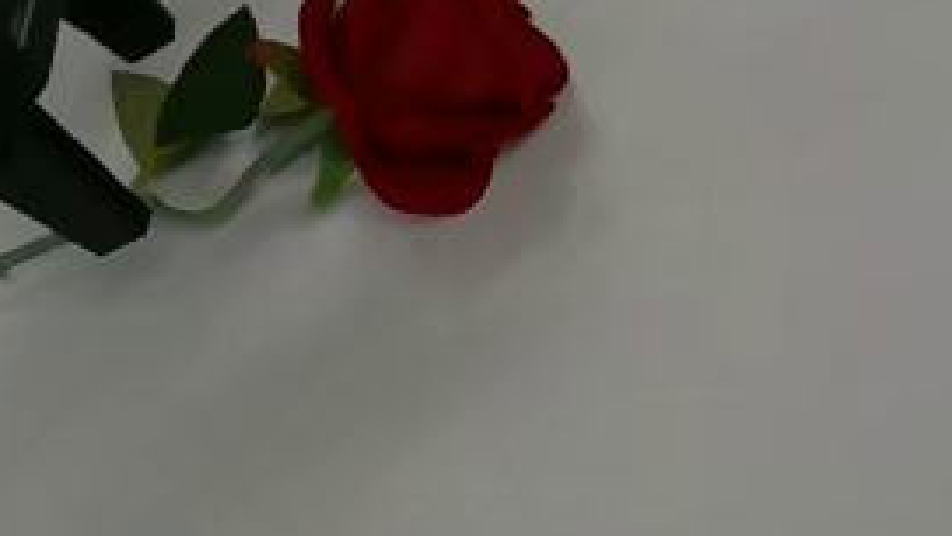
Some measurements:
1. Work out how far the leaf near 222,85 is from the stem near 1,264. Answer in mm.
106
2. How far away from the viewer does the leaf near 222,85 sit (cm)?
44.6
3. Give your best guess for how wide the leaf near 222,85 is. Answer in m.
0.027
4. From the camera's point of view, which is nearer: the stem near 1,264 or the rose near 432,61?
rose
